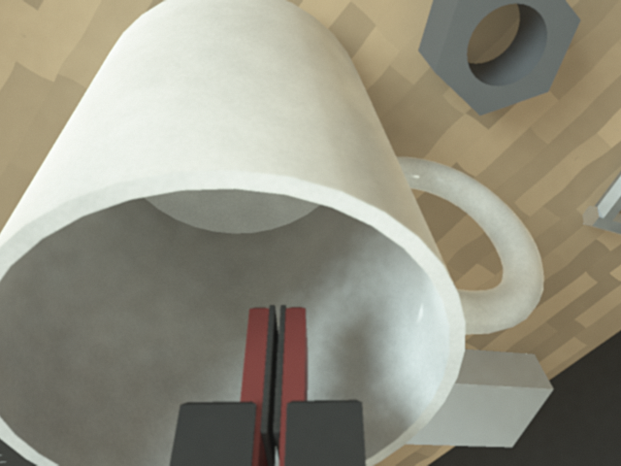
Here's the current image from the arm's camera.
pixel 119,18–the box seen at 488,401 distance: 22.3 cm
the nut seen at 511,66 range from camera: 17.3 cm
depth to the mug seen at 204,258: 19.4 cm
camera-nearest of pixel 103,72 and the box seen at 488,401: Pixel 103,72
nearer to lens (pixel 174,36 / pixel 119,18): Pixel 174,36
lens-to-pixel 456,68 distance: 16.2 cm
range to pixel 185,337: 16.3 cm
